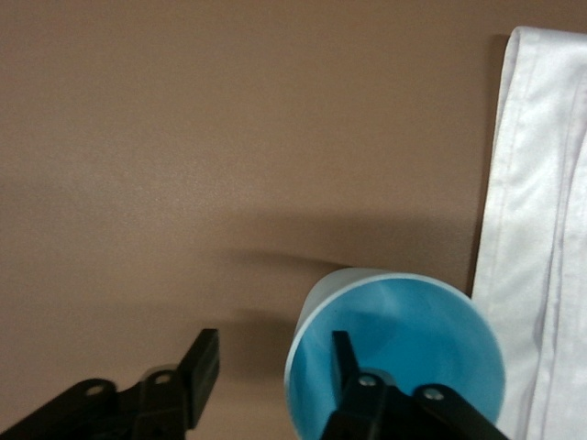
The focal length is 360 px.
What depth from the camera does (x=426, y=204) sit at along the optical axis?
20.3 centimetres

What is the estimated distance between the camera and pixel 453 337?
0.152 m

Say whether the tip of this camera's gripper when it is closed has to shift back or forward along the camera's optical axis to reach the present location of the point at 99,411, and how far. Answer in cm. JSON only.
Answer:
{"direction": "back", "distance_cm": 6.2}

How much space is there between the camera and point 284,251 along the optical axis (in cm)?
20.1

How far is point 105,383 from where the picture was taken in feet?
0.364

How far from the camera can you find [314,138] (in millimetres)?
200

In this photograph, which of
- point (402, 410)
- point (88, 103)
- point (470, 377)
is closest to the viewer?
point (402, 410)

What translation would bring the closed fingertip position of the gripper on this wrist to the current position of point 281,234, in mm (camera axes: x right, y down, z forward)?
(2, -57, 36)

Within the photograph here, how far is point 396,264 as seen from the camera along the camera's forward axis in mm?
203

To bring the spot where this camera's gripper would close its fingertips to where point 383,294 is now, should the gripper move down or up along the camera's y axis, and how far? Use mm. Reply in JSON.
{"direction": "up", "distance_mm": 22}

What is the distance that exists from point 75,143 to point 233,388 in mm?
163

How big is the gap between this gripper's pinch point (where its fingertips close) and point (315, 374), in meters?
0.023

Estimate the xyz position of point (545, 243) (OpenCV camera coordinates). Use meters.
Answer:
(0.144, 0.011, 0.204)

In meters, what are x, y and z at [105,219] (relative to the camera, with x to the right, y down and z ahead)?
(-0.107, -0.002, 0.197)

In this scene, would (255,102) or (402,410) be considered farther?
(255,102)

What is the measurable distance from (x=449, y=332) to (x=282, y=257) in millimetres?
92

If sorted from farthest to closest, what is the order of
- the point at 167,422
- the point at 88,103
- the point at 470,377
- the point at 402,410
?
the point at 88,103 → the point at 470,377 → the point at 402,410 → the point at 167,422

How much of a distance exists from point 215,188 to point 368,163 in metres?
0.087

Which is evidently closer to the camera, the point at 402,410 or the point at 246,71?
the point at 402,410

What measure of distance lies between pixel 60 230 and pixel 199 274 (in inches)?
3.17

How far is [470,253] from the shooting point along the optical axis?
204mm

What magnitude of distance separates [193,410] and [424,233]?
147 millimetres

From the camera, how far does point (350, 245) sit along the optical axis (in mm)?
202

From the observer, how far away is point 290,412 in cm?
11.9

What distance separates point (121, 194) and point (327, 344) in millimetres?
143

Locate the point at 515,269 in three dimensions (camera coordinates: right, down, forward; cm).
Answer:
(12.7, 2.6, 20.4)
